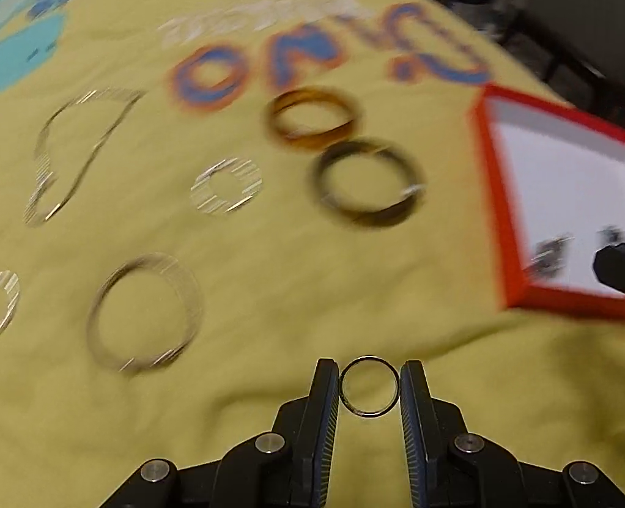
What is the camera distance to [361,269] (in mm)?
222

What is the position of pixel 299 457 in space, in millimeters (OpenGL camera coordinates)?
(-4, -45, -75)

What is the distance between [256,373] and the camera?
18.4cm

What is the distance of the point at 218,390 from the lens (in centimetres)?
17.9

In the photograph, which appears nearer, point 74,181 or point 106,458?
point 106,458

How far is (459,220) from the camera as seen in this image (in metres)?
0.249

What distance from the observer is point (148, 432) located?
0.539 feet

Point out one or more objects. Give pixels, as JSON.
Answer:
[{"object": "yellow bedspread", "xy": [54, 438]}, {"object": "thin plain ring", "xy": [355, 404]}]

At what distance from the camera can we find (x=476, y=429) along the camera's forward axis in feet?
0.565

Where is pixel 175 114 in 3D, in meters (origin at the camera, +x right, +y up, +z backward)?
(-0.117, 0.116, -0.286)

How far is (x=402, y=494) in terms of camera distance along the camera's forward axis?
150 millimetres

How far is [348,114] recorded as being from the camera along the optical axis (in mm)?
297

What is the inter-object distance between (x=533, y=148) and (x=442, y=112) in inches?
3.71

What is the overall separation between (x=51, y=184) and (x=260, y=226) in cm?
18.2

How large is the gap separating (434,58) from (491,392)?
0.351 meters

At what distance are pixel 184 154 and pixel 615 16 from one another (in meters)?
0.964

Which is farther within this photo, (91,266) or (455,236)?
(455,236)
